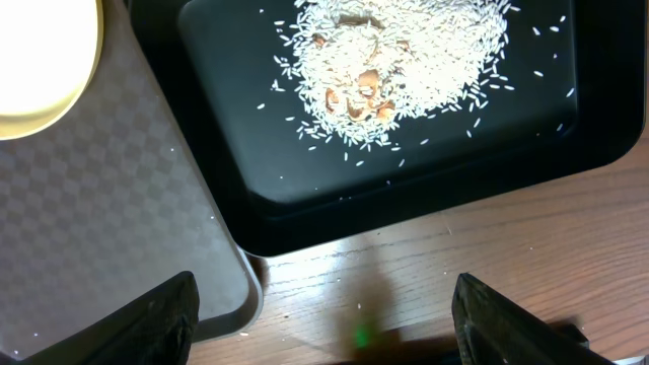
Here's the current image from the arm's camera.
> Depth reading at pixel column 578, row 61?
0.222 m
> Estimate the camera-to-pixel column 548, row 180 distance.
0.209 m
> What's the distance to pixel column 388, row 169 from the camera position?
0.254 m
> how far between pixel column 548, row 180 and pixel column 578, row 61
0.088 m
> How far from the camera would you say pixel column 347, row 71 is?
0.224 m
